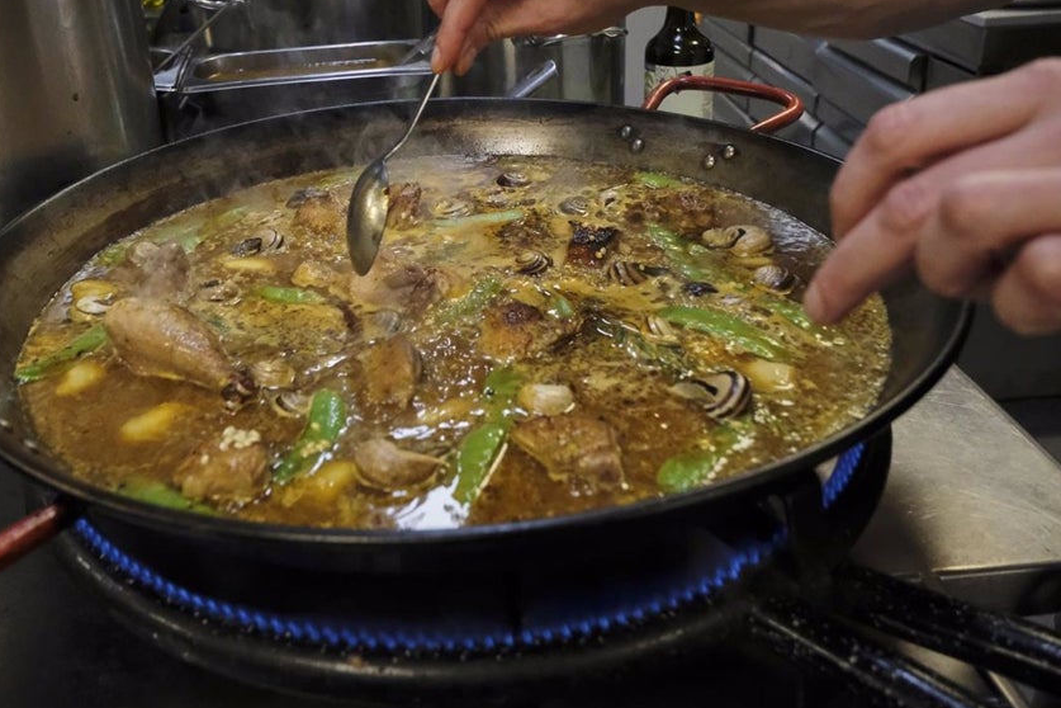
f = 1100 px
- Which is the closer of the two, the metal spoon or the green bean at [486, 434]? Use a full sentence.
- Looking at the metal spoon and the green bean at [486, 434], the camera sits closer to the green bean.
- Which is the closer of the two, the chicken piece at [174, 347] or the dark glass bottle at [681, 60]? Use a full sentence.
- Looking at the chicken piece at [174, 347] and the dark glass bottle at [681, 60], the camera sits closer to the chicken piece.
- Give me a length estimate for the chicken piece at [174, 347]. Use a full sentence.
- In the real world, the longest dimension of the chicken piece at [174, 347] is about 9.1 centimeters.
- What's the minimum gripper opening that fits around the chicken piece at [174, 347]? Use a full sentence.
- From the image, the width of the chicken piece at [174, 347] is estimated at 3.9 centimeters.
